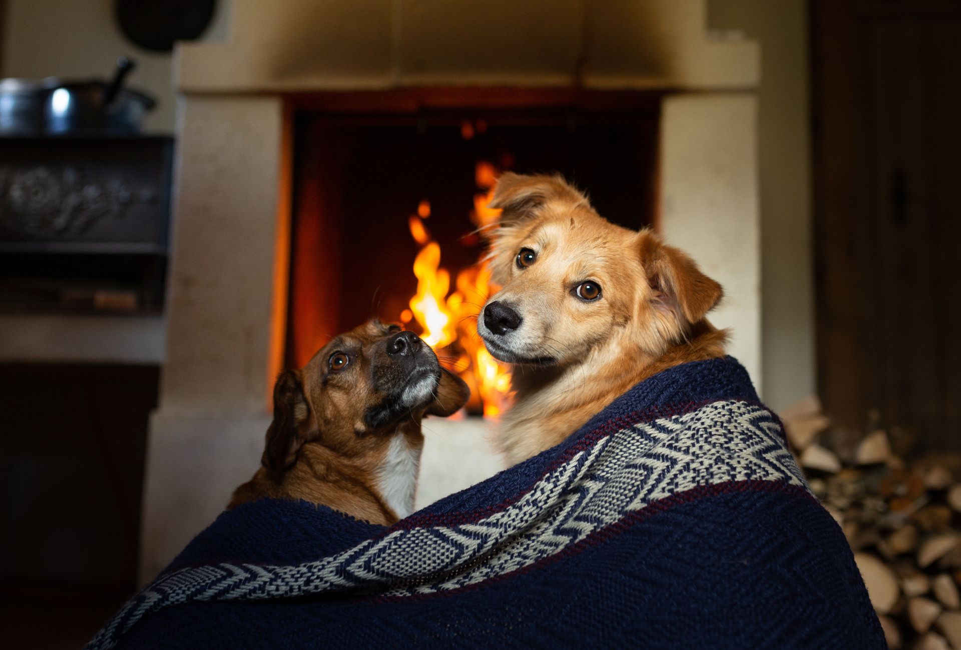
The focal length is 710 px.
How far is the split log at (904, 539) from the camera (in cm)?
222.7
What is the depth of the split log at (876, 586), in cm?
211.1
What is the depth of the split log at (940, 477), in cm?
233.2
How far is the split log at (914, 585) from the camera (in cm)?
216.2
